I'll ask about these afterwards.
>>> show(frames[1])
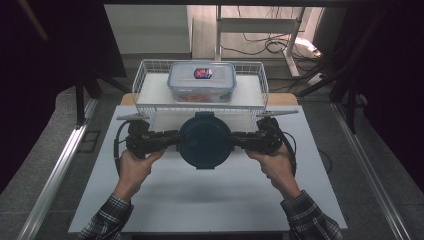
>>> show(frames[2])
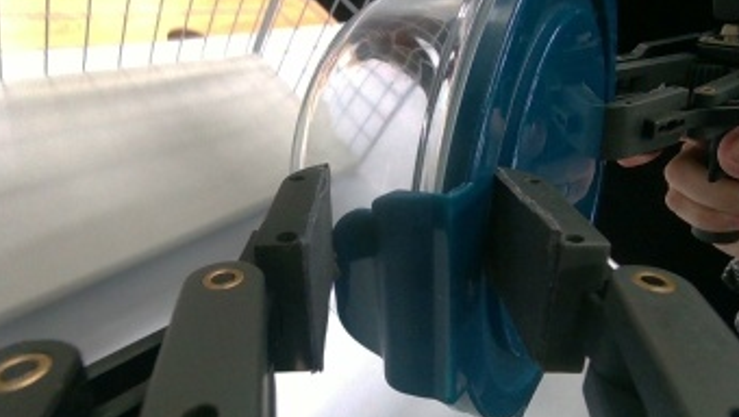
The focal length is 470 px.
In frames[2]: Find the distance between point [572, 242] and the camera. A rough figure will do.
8 centimeters
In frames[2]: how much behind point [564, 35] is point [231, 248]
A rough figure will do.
17 centimeters
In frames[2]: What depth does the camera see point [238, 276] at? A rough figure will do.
8 centimeters
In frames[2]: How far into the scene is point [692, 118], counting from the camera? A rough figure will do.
19 centimeters
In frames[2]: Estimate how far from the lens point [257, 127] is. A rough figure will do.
39 centimeters
